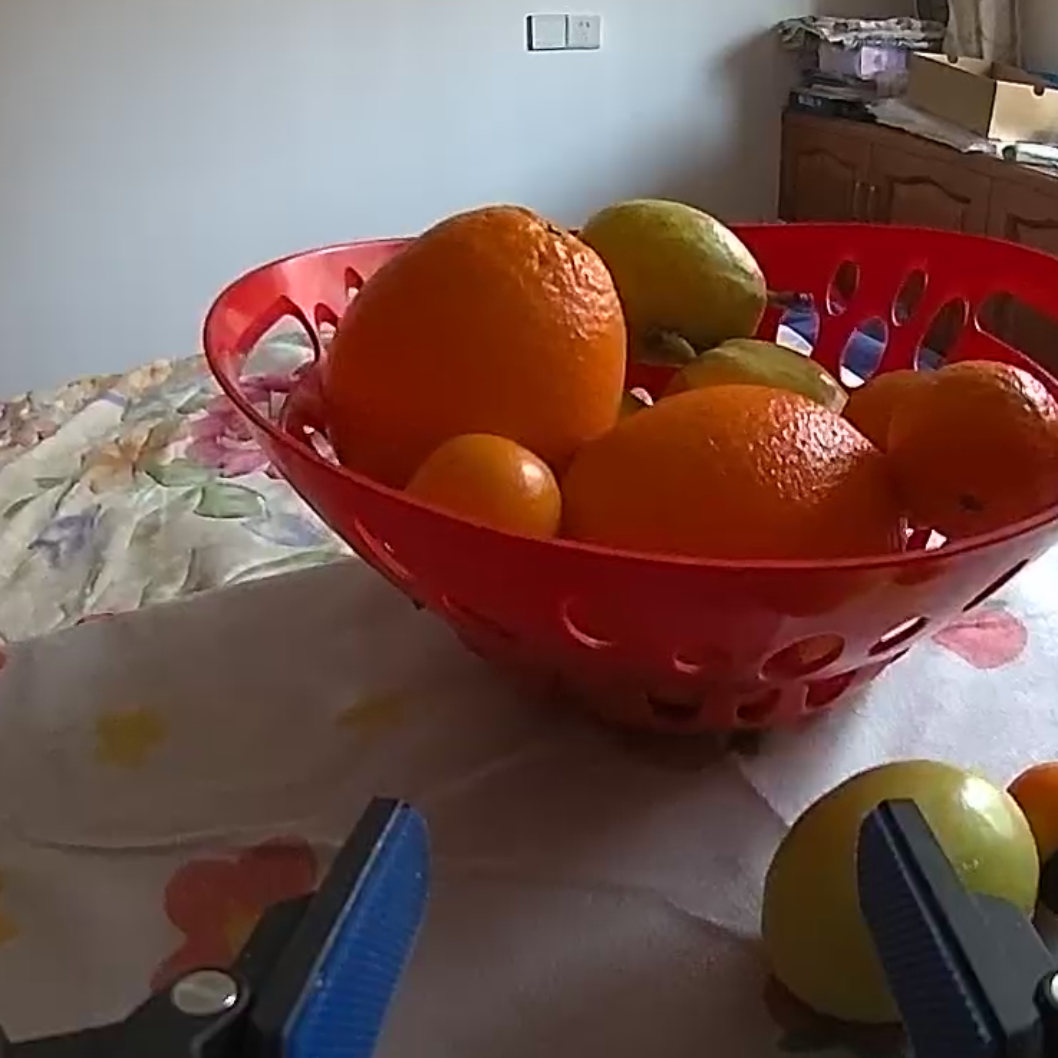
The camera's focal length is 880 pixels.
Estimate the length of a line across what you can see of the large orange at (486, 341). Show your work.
Real span ≈ 7.6 cm
Edges: (326, 359), (625, 327)
Span in the image = √((625 − 326)² + (359 − 327)²) = 301 px
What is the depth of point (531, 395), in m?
0.201
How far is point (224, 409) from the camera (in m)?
1.016
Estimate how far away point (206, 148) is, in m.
1.524
